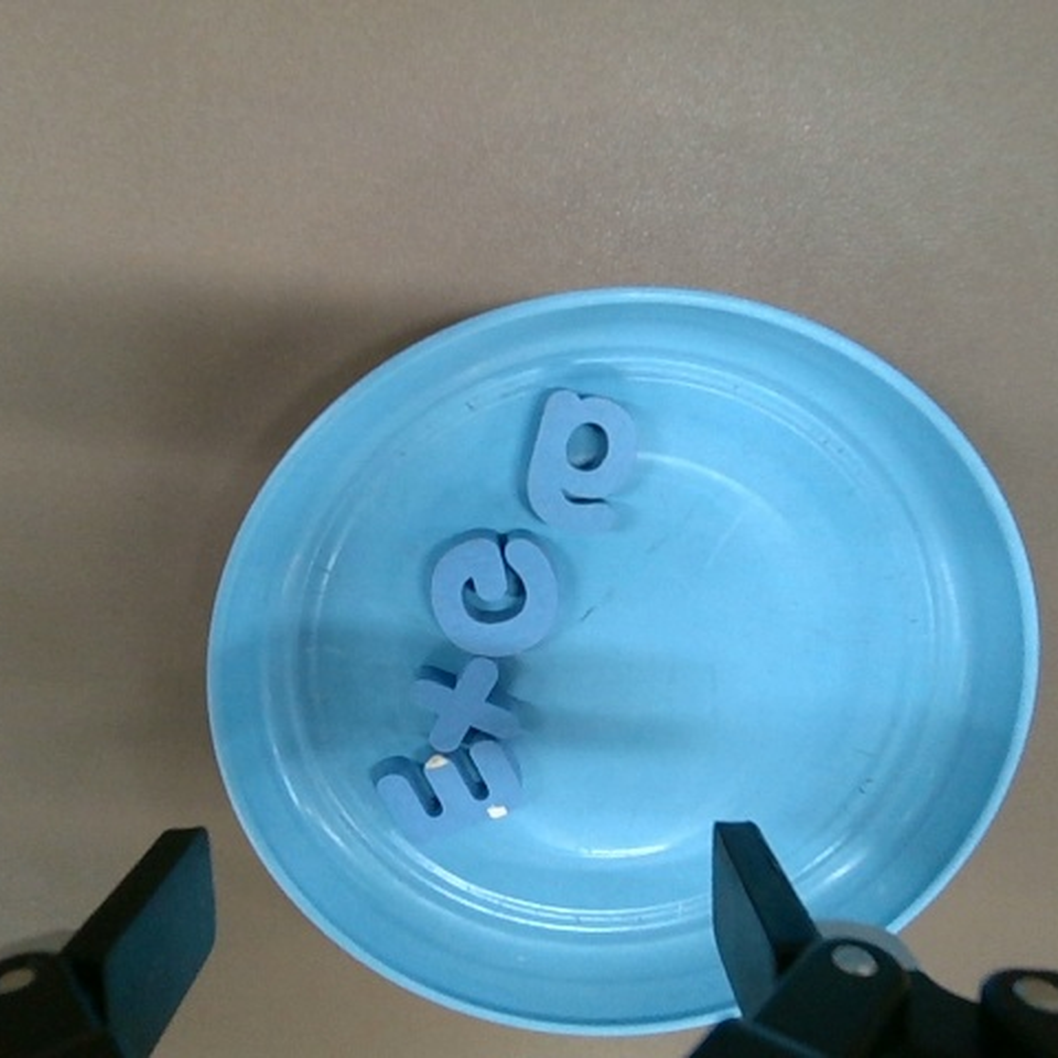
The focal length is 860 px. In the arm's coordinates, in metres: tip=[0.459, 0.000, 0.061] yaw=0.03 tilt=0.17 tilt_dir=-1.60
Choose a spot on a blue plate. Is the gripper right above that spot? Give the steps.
Blue plate: at (790, 649)
Spot straight below the gripper: (475, 704)
Error right in the image ≈ 0.081 m
Error up in the image ≈ 0.011 m
Image right, in the arm's axes = (cos(yaw), sin(yaw)) = (cos(0.03), sin(0.03)) = (1.000, 0.030)
Image up, in the arm's axes = (-sin(yaw), cos(yaw)) = (-0.030, 1.000)
Move = error right × image right + error up × image up = 0.081 × (1.000, 0.030) + 0.011 × (-0.030, 1.000) = (0.081, 0.013) m
Goal = tip + move = (0.459, 0.000) + (0.081, 0.013) = (0.540, 0.013) m
Distance to move = √(0.081² + 0.013²) = 0.082 m
Lined up (within 0.02 m)? 0.082 ≥ 0.02, so no
